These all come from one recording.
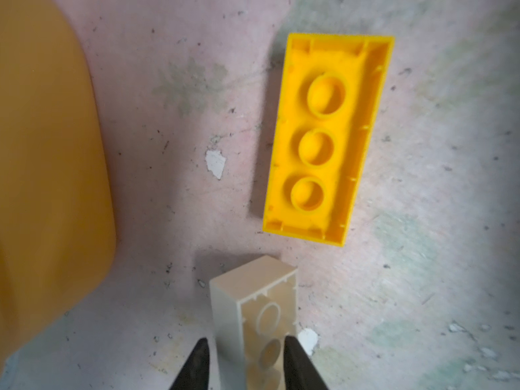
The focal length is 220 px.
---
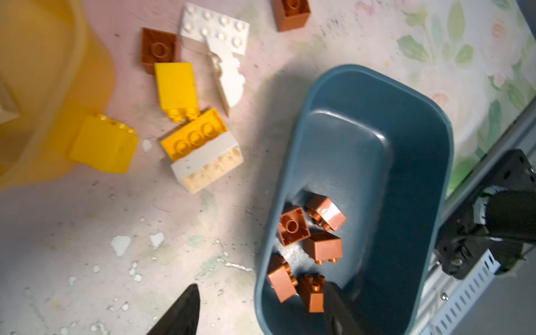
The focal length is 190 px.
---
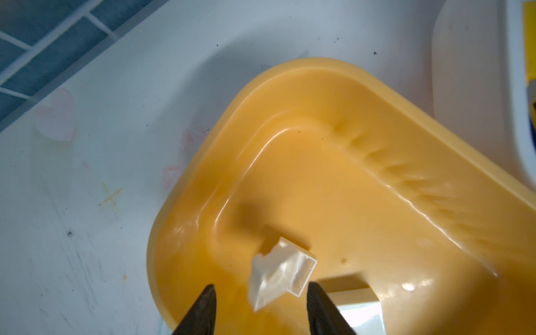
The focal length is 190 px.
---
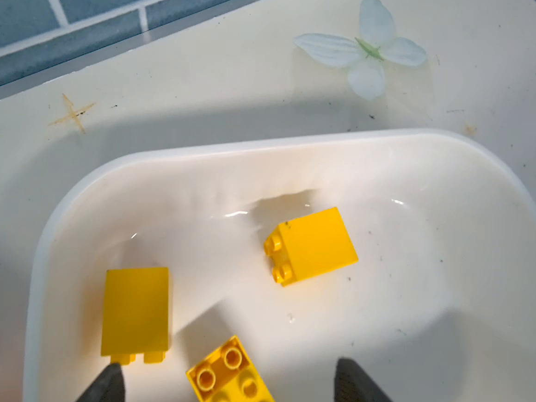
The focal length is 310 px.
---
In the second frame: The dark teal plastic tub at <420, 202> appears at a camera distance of 198 mm.
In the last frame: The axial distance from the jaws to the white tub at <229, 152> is 88 mm.
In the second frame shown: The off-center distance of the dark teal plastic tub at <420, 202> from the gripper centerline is 170 mm right.
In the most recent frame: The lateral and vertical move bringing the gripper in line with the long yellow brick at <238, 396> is 6 mm right and 66 mm down.
